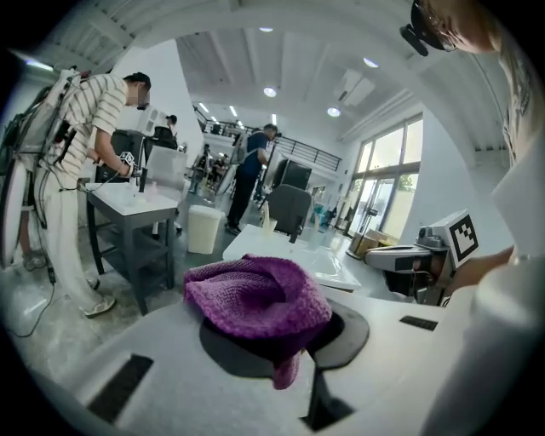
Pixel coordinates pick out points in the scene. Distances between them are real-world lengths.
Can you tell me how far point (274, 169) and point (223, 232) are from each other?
110.1cm

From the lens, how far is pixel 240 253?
497 millimetres

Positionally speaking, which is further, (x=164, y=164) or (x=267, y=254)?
(x=164, y=164)

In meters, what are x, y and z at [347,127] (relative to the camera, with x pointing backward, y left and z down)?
(-5.202, -3.623, -4.686)

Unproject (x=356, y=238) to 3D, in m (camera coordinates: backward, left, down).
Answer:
(-2.901, -1.997, 0.463)

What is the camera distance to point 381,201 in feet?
11.215

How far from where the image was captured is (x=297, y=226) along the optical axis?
0.775 meters

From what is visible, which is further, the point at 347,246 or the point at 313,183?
the point at 313,183

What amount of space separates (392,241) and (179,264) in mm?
4085

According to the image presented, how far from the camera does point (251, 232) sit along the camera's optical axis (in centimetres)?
76.8

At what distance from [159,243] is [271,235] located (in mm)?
890

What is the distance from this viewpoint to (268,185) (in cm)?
152.7

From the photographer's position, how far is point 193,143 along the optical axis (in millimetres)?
3909

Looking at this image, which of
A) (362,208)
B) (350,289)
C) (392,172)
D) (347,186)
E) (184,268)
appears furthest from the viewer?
(347,186)

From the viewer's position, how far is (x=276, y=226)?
48.42 inches

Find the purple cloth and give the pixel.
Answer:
(256,294)

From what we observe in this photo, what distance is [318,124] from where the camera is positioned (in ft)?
17.818

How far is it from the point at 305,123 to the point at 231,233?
6515mm
